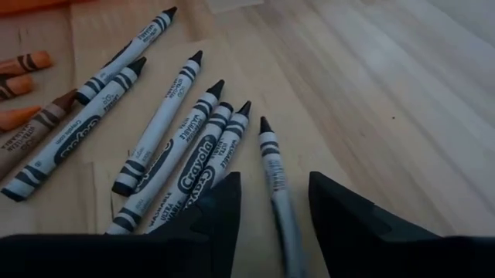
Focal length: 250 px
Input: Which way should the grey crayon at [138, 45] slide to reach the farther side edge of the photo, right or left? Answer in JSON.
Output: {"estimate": "right"}
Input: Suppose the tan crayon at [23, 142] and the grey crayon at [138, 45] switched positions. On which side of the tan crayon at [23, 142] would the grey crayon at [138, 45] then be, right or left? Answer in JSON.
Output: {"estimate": "left"}
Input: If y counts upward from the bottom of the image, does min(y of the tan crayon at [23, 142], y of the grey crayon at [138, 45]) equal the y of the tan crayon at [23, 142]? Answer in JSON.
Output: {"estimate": "yes"}
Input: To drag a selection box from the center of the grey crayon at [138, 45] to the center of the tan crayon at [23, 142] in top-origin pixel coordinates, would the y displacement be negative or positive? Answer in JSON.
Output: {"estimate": "positive"}
